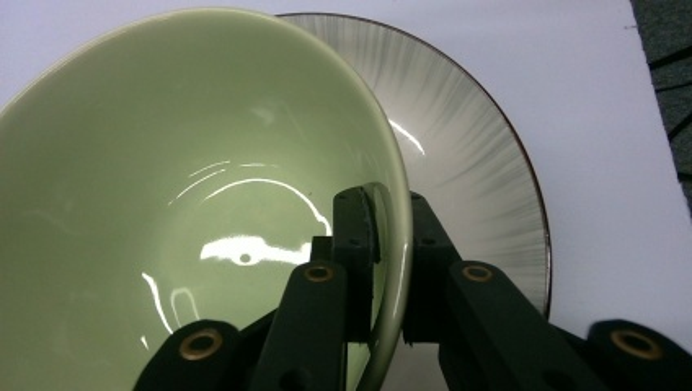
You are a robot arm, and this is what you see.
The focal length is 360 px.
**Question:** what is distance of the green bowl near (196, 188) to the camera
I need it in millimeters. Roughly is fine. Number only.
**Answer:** 120

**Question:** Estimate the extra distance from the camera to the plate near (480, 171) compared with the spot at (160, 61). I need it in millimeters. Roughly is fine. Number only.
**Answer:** 28

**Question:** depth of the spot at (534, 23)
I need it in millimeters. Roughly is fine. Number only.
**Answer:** 150

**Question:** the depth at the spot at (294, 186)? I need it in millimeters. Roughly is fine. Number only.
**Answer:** 118

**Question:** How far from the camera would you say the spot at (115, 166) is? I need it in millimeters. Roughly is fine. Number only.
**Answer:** 102

